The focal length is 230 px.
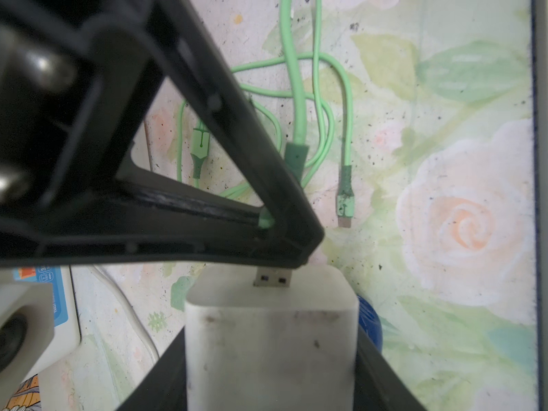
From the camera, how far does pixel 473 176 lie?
12.5 cm

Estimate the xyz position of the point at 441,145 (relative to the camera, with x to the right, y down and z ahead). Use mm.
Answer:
(95, -32, 130)

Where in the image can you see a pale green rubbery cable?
[297, 88]

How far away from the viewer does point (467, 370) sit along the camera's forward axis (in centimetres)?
13.5

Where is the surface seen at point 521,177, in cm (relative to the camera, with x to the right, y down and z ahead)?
(12.5, -1.3, 11.6)

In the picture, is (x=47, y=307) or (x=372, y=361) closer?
(x=372, y=361)

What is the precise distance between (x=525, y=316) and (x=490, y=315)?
0.014 m

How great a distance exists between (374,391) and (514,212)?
119 mm

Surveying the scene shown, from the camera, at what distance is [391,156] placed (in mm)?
142

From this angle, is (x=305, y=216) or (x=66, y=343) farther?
(x=66, y=343)

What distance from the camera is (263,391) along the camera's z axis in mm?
69

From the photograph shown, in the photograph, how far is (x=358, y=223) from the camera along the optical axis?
0.155 metres

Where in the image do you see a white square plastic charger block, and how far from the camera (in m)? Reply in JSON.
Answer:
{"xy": [272, 313], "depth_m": 0.067}

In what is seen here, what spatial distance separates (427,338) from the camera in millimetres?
142

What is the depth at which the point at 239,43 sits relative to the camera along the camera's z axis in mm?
184

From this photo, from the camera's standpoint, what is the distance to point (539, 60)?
108mm

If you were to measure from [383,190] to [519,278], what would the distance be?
0.252 feet

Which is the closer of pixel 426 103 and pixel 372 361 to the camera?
pixel 372 361

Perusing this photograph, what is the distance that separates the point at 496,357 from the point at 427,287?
4.5 cm
